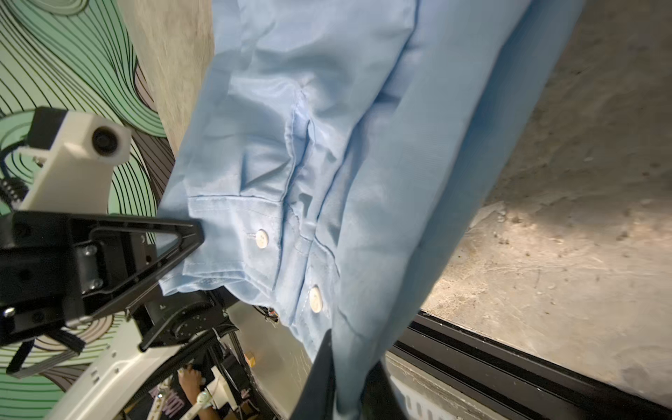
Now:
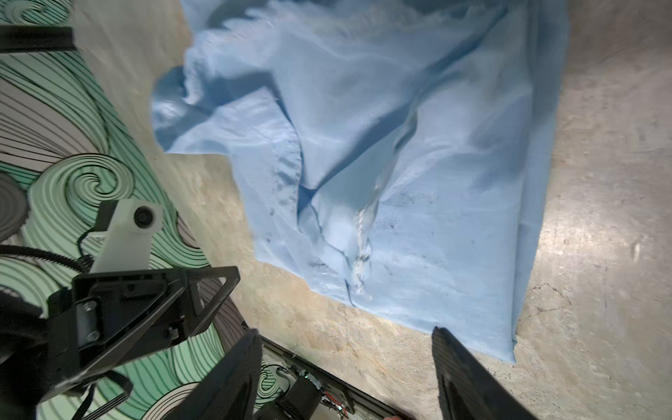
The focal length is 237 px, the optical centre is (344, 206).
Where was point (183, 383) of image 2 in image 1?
hidden
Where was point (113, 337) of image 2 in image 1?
moved
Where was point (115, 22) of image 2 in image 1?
out of view
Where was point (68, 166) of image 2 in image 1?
out of view
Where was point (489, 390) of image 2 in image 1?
on the gripper
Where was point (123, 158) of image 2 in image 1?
out of view
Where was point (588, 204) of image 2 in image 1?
out of view
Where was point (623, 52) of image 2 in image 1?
out of view
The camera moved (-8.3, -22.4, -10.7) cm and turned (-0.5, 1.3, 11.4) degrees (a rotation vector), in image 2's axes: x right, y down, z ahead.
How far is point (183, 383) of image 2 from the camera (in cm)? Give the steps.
Same point in image 1: hidden, so can't triangulate
Depth by eye ≈ 59.6 cm
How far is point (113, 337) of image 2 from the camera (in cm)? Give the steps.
Same point in image 1: it moved, so can't triangulate
Depth by eye ≈ 16.8 cm
